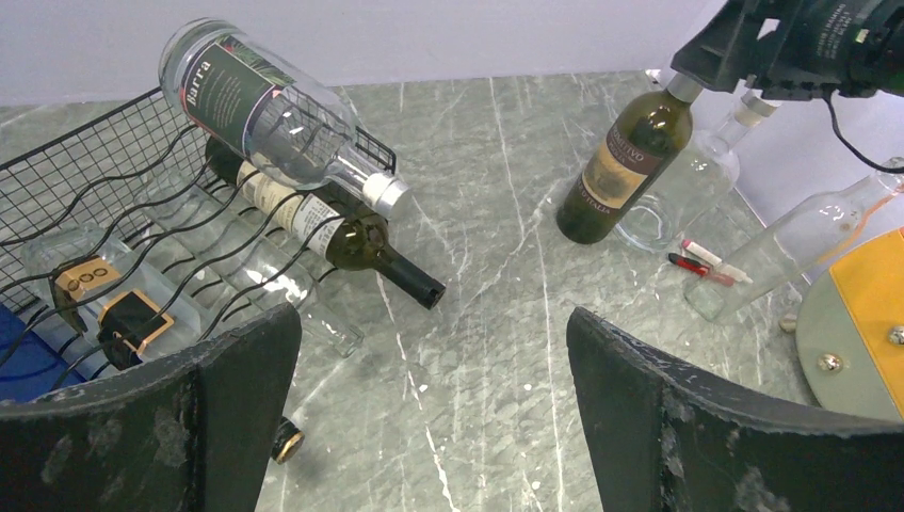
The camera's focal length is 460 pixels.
remaining gripper advance to the dark bottle seen at (648, 138) (millimeters) ... 303
the dark bottle seen at (648, 138) left-right relation to gripper ... right
the wine bottle seen at (243, 93) left or right of hand ... left
gripper advance to level with the wine bottle seen at (243, 93) (millimeters) ... 245
